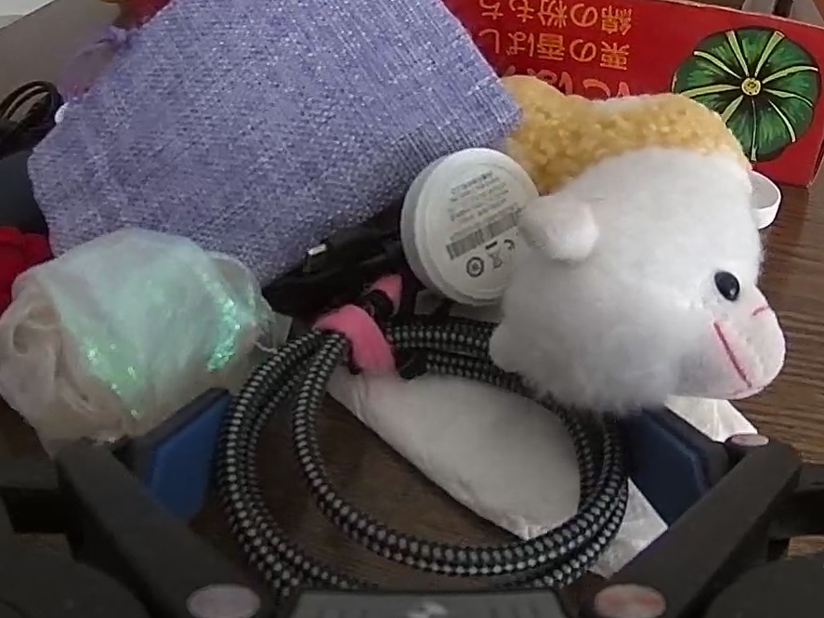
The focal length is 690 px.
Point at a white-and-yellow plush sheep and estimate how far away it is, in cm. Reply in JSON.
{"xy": [641, 274], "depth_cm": 13.0}
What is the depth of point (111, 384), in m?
0.124
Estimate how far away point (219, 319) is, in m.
0.144
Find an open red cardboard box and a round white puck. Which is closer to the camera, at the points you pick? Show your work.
Open red cardboard box: pixel (752, 51), depth ≈ 23.0 cm
Round white puck: pixel (475, 223), depth ≈ 17.4 cm
Depths: 17.4 < 23.0
Closer: round white puck
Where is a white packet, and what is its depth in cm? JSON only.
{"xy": [475, 440], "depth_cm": 15.9}
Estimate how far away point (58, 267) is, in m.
0.139
